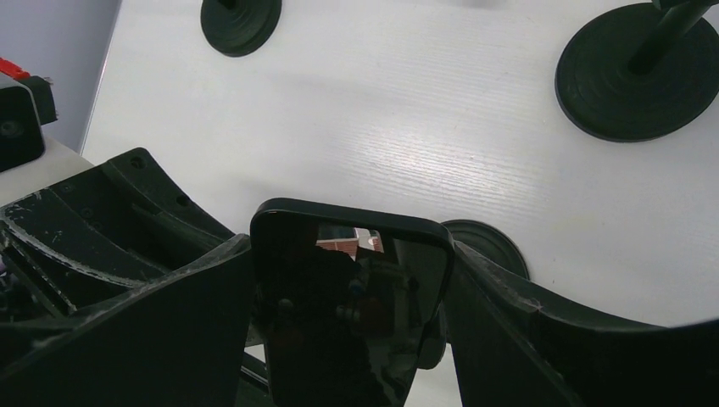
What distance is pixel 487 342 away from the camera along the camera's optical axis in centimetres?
9.5

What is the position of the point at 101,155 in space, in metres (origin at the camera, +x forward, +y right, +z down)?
(0.530, -0.373, -0.067)

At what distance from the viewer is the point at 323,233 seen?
121mm

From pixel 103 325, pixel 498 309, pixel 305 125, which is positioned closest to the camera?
pixel 103 325

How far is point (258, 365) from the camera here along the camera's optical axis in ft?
1.346

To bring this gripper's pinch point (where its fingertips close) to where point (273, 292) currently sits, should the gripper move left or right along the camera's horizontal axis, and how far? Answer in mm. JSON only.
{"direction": "left", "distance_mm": 29}

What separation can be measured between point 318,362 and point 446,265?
73 millimetres

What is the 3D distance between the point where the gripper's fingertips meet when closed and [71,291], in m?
0.124

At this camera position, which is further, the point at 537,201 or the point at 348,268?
the point at 537,201

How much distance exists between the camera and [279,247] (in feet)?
0.414

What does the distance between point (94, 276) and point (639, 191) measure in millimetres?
370

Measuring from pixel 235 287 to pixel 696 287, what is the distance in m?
0.342

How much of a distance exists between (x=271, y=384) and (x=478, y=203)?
244 millimetres

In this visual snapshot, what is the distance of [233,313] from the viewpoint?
11.4cm

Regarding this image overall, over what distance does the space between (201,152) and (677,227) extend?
0.489m

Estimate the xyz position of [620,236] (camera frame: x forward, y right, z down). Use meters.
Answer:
(0.296, 0.216, 0.029)

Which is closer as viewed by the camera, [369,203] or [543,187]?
[543,187]

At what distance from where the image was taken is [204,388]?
0.093 meters

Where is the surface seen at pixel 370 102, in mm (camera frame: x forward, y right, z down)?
(382, 15, -104)

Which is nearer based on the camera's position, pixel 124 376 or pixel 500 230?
pixel 124 376

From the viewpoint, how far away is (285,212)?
0.390ft

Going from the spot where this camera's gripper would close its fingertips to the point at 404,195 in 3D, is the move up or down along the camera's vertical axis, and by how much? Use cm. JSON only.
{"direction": "up", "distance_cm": 2.4}

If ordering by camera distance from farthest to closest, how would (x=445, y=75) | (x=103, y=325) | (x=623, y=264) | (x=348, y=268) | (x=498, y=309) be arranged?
(x=445, y=75)
(x=623, y=264)
(x=348, y=268)
(x=498, y=309)
(x=103, y=325)

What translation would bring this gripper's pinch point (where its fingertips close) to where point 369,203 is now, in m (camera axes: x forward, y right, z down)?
(0.226, 0.015, -0.017)

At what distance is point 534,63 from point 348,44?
188 millimetres

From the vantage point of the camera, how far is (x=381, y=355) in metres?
0.149

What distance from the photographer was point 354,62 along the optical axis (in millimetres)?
392
